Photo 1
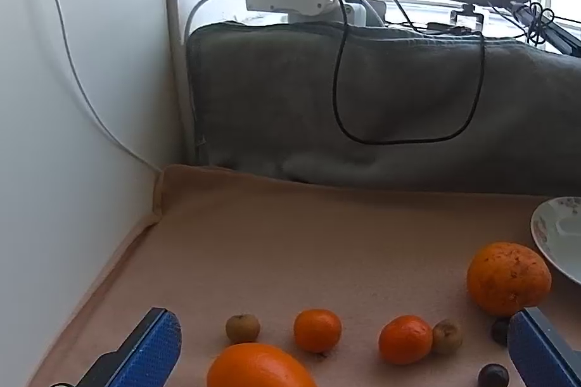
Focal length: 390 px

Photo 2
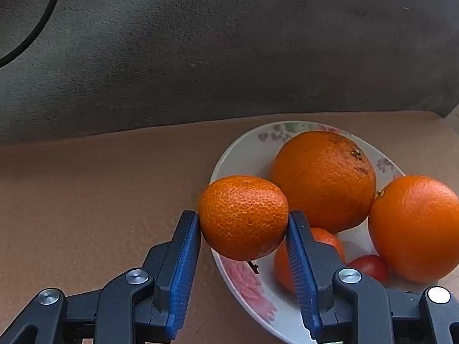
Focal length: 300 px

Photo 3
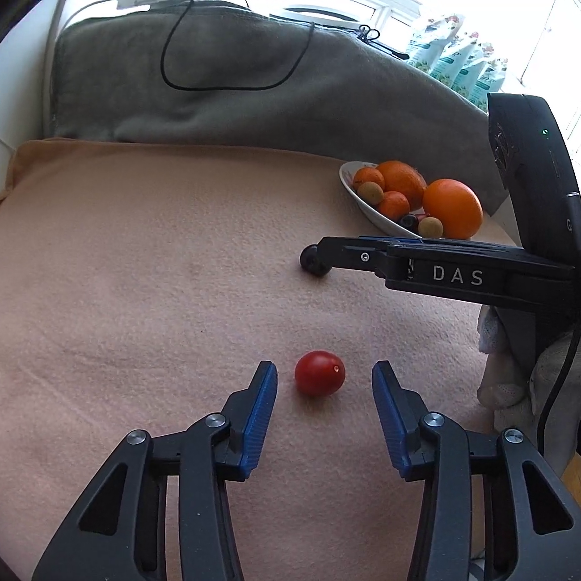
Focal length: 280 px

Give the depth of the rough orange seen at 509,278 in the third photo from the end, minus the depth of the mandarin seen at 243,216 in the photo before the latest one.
184 millimeters
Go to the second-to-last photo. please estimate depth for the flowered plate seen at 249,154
207 millimeters
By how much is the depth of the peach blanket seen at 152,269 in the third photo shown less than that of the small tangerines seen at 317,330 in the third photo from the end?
117 millimeters
